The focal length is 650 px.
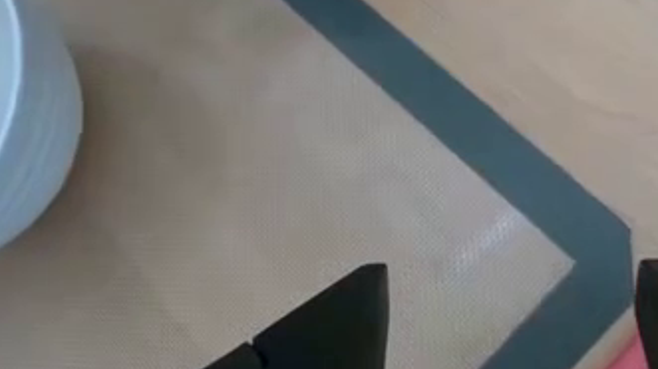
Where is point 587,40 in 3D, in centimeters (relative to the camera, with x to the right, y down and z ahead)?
(10.9, -6.1, 25.8)

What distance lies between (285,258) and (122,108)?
0.115 m

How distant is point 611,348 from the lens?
0.231 metres

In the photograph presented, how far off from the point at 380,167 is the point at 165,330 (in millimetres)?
118

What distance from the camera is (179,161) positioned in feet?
1.037

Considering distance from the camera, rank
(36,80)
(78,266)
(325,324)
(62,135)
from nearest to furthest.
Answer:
(325,324) < (36,80) < (62,135) < (78,266)

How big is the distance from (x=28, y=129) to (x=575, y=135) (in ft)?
0.697

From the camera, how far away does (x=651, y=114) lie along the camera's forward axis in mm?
242

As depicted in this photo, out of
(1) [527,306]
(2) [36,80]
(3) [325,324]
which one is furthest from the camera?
(2) [36,80]

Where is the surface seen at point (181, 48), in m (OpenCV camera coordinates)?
(-0.069, -0.066, 0.329)

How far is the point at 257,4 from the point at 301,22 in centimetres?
2.5

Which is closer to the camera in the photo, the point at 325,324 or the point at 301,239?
the point at 325,324

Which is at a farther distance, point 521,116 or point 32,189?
point 32,189

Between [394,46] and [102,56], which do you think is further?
[102,56]

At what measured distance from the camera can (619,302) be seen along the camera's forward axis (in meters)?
0.233

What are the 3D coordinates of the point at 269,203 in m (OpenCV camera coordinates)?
(-0.025, 0.008, 0.295)

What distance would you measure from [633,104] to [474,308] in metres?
0.106

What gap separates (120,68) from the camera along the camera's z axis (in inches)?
13.35

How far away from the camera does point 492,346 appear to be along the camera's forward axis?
248mm

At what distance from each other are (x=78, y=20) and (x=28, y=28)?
0.088 metres

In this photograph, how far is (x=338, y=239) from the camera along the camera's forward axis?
0.918ft

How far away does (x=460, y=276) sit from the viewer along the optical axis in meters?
0.258

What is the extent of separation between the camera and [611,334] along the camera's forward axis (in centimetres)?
23.2
